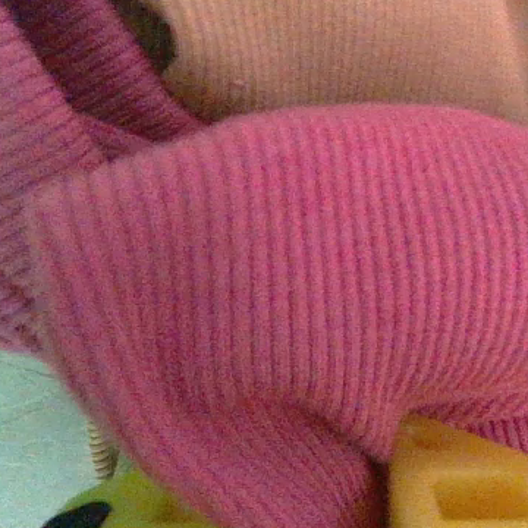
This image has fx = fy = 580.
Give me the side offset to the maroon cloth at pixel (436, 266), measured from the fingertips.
1.0 cm to the right
